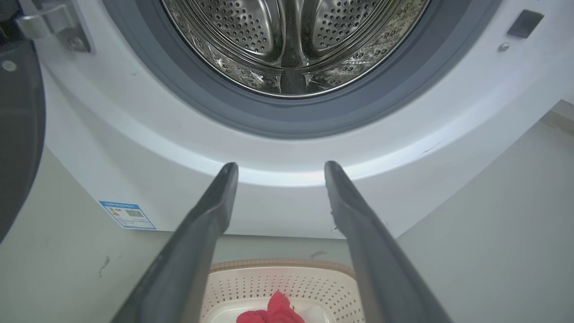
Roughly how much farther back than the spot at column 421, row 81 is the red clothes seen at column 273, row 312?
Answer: 0.159 m
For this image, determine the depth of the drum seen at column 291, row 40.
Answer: 0.571 m
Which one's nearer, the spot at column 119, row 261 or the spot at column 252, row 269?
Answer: the spot at column 252, row 269
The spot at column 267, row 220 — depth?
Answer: 0.427 m
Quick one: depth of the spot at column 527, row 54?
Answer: 0.204 m
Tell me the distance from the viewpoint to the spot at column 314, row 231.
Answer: 0.465 m
